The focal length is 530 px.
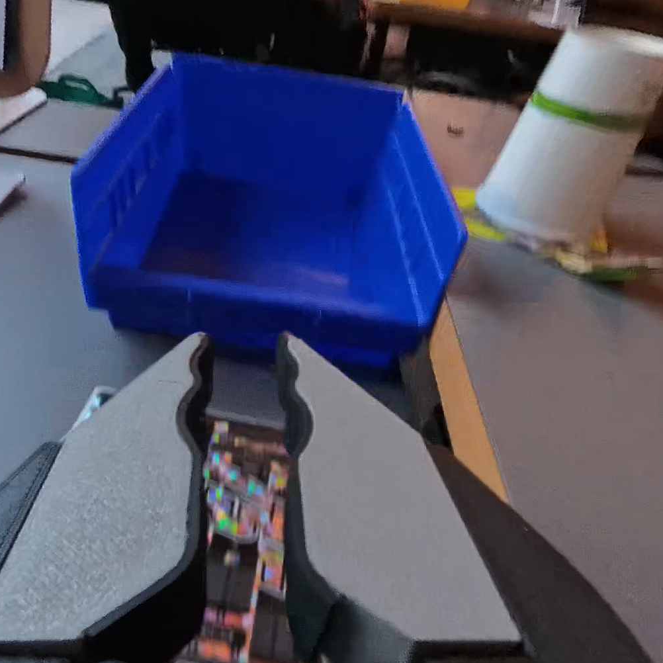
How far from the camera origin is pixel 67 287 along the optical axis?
0.358 m

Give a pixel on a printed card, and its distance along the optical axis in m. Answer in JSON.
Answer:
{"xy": [244, 546], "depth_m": 0.235}

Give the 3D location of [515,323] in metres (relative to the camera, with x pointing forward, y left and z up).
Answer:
(0.310, -0.094, 0.001)

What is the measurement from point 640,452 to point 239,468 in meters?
0.181

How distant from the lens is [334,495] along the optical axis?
83 millimetres

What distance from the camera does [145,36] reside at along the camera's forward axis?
2.005 meters

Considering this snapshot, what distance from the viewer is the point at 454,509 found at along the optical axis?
0.083 metres

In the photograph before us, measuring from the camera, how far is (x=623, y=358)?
30.5 centimetres

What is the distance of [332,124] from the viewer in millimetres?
531

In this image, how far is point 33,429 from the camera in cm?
25.7

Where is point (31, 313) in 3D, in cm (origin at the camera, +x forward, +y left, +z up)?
(32.9, 20.2, 1.1)

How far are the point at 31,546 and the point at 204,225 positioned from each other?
1.391ft

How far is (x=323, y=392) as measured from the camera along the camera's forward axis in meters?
0.110
